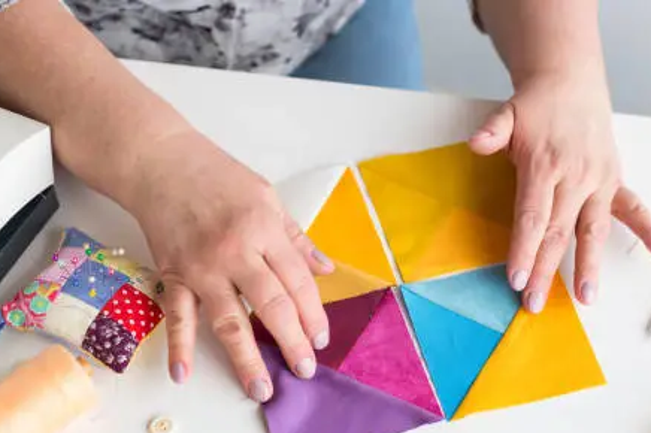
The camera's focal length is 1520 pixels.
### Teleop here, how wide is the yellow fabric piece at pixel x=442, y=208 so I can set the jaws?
Approximately 10.5 centimeters

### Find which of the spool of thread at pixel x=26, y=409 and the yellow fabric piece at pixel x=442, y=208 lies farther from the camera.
The yellow fabric piece

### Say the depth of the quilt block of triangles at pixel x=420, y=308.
Approximately 104.6 centimeters

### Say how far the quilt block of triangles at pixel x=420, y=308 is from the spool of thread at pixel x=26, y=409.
Approximately 27.5 centimeters

